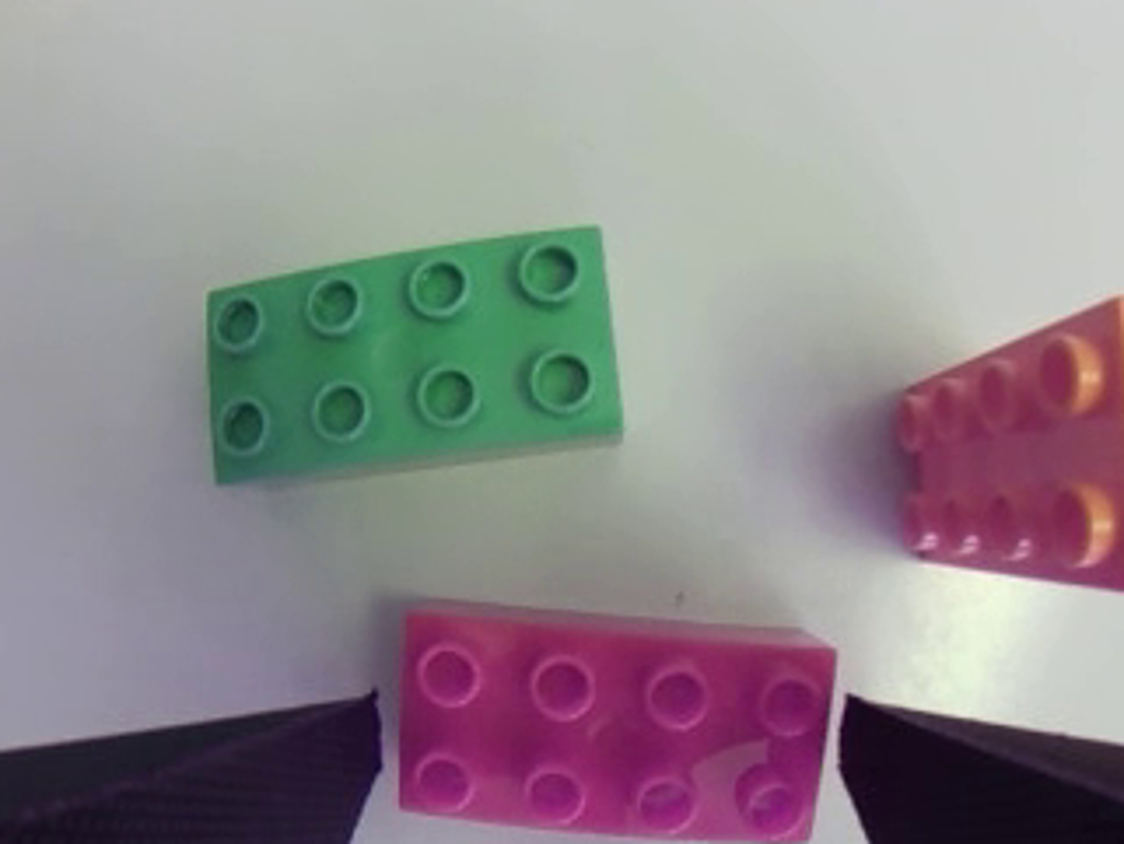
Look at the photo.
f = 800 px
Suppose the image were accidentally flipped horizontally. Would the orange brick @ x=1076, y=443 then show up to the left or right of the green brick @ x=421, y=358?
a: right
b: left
b
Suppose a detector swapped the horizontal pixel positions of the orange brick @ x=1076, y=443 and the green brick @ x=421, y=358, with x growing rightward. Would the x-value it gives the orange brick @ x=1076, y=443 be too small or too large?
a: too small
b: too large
a
